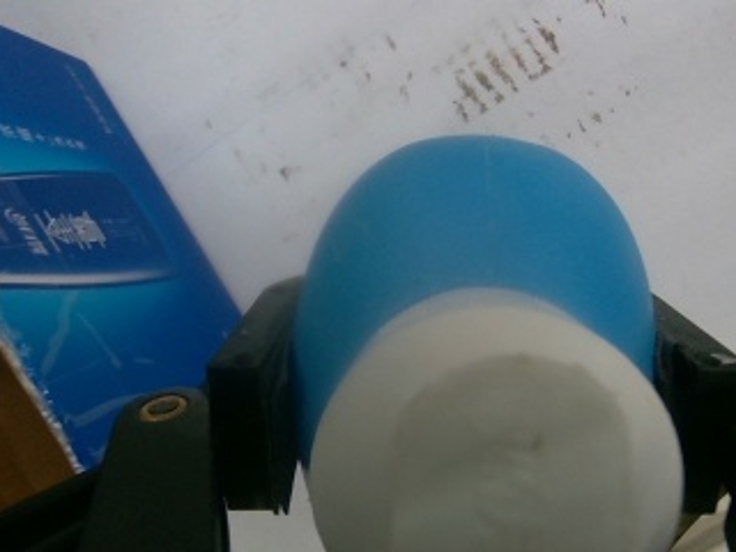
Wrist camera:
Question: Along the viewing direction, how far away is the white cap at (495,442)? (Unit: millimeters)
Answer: around 57 mm

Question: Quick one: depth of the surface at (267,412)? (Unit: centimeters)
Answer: around 7.6 cm

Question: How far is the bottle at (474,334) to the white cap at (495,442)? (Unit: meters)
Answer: around 0.013 m

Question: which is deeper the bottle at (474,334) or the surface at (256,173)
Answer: the surface at (256,173)

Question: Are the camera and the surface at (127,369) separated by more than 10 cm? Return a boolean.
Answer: true

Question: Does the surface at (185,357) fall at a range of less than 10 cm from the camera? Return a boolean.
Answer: false

